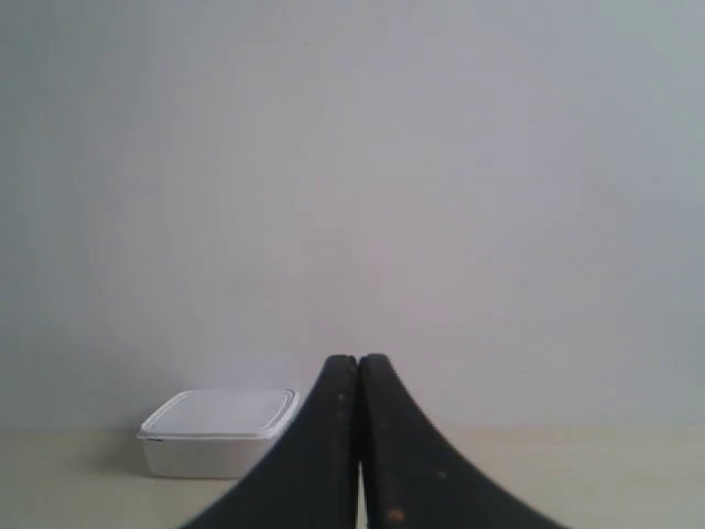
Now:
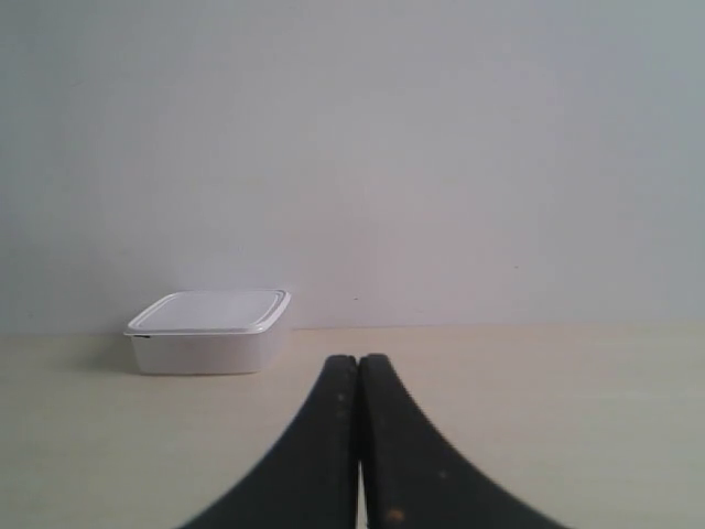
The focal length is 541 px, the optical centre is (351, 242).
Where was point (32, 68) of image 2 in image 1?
[66, 181]
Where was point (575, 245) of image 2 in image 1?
[576, 349]
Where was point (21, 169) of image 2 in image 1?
[48, 271]
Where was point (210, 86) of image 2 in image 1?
[230, 198]
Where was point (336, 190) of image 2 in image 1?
[345, 293]
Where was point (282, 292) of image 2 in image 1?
[291, 392]
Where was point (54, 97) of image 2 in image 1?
[84, 206]
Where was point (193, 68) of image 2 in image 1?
[214, 182]
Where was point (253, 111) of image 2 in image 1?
[269, 221]
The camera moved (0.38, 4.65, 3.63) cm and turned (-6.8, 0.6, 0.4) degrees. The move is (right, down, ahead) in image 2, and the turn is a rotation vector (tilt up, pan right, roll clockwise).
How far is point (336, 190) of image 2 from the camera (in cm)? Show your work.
Same point in image 1: (345, 293)
Lens distortion: small
With the camera's turn undone = (345, 293) rotated by (6.8, -0.6, -0.4) degrees = (339, 229)
Shift in y = 229 - 190 = 39 px
Pixels from centre = 229 - 242 = -13 px
Depth = (focal length * move down - pixels from centre * move ahead) / shift = (541 * 4.65 - (-13) * 3.63) / 39 = (2515.65 - (-47.19)) / 39 = 2562.84 / 39 = 65.7 cm
